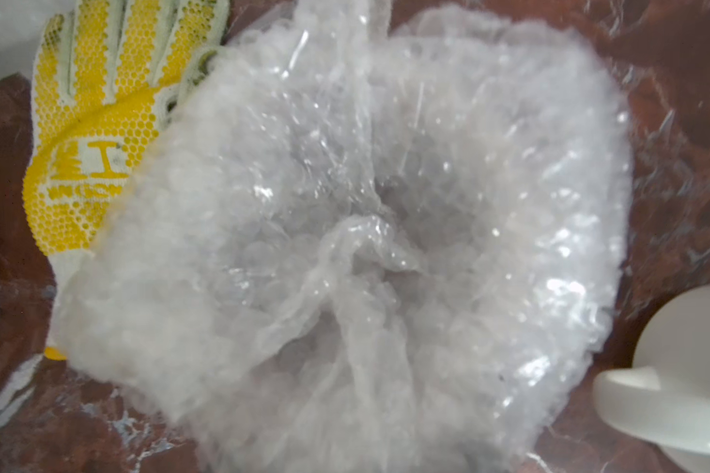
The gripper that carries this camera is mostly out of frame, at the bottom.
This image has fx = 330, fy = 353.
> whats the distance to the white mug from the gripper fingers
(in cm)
10.3 centimeters
